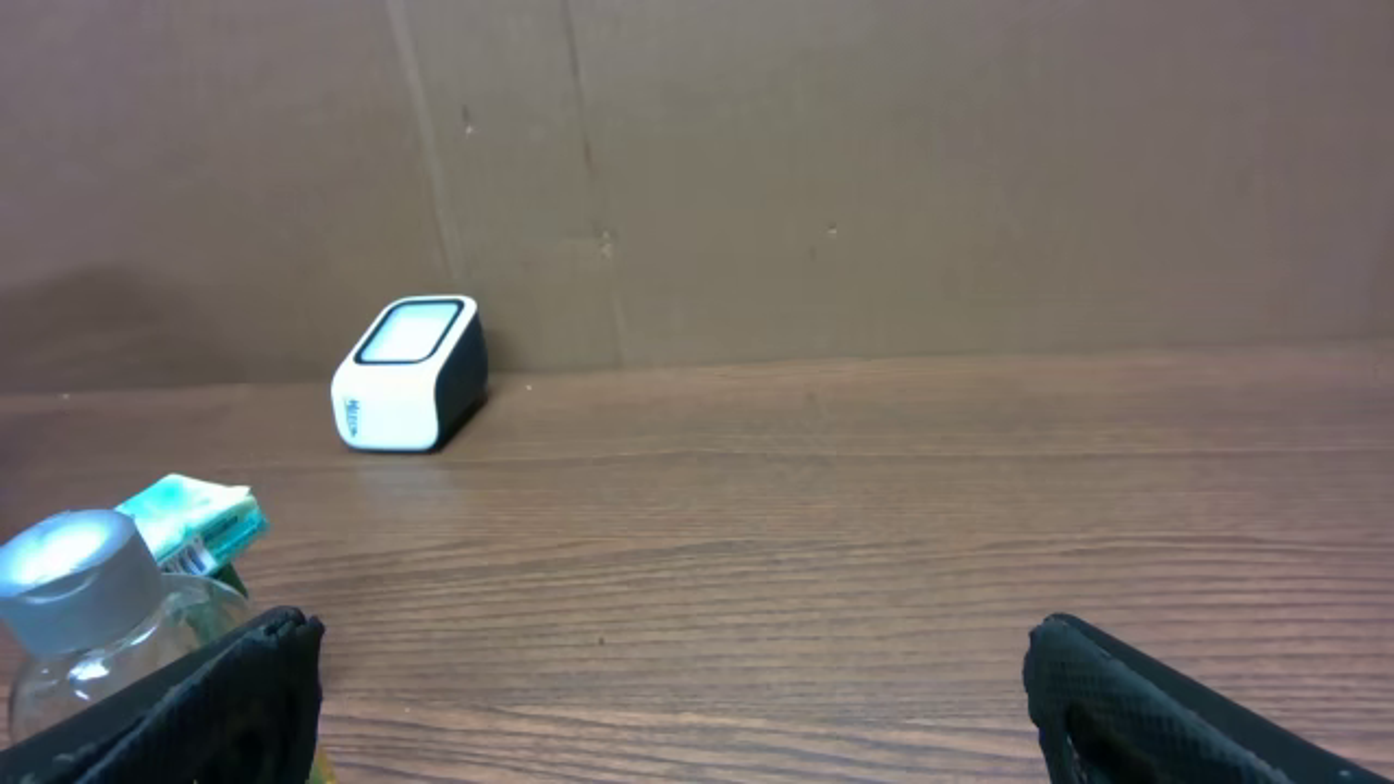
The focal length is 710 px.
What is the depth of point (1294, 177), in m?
0.53
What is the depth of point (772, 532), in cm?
41.5
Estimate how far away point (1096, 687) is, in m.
0.08
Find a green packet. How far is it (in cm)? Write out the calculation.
Position in the image: (201, 521)
Endpoints: (119, 504), (249, 541)
Size in the image = √((249 - 119)² + (541 - 504)²) = 135 px
Physical size ≈ 5.3 cm
Depth = focal length × physical size / size in the image = 710 × 5.3 / 135 = 27.9 cm
